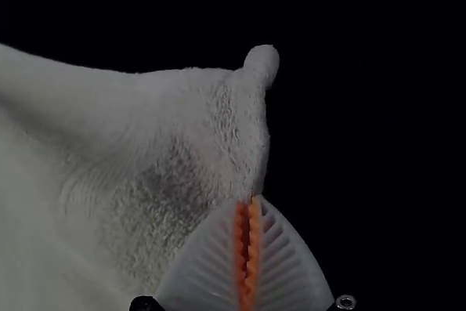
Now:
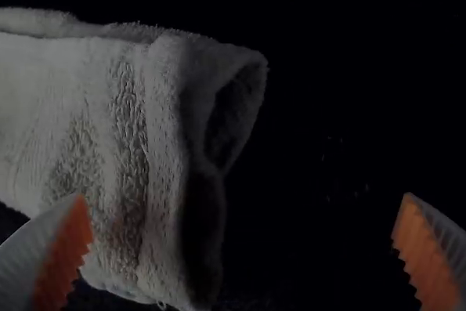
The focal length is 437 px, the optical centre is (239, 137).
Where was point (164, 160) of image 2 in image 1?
moved
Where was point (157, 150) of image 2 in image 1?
moved
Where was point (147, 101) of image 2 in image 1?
moved
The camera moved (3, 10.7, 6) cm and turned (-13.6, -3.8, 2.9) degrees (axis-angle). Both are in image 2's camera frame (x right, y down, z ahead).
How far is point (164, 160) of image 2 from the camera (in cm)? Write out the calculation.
Match in image 1: it moved, so can't triangulate
Depth by eye ≈ 10.7 cm
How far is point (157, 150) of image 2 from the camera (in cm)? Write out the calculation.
Match in image 1: it moved, so can't triangulate
Depth by eye ≈ 10.8 cm
